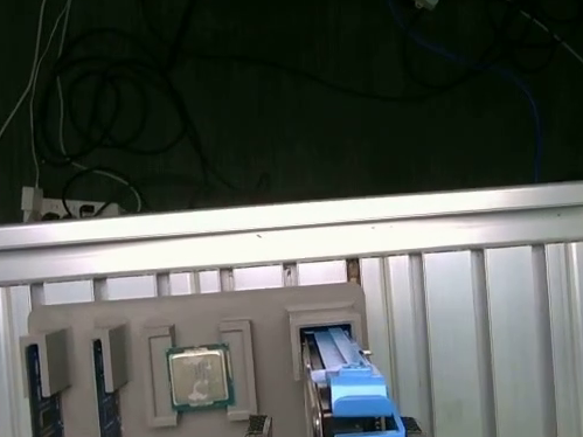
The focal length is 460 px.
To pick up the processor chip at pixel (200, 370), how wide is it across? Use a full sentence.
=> Edge to edge, the processor chip at pixel (200, 370) spans 3.5 cm.
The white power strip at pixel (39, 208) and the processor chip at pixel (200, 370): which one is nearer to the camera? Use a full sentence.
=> Looking at the white power strip at pixel (39, 208) and the processor chip at pixel (200, 370), what sits nearer the lens is the processor chip.
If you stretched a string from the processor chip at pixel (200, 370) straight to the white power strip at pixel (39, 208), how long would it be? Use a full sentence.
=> distance from the processor chip at pixel (200, 370) to the white power strip at pixel (39, 208) is roughly 102.0 cm
